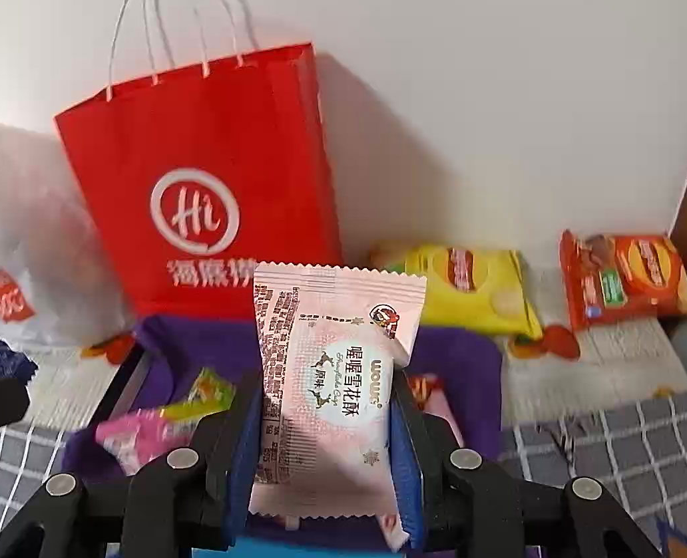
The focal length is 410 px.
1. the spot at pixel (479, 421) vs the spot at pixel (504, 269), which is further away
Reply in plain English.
The spot at pixel (504, 269) is further.
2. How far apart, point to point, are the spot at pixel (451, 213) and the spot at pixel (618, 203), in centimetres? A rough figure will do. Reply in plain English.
That's roughly 22 centimeters.
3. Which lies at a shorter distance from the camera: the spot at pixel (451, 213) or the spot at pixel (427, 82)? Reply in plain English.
It looks like the spot at pixel (427, 82) is nearer.
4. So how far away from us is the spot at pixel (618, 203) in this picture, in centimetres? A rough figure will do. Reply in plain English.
Roughly 42 centimeters from the viewpoint.
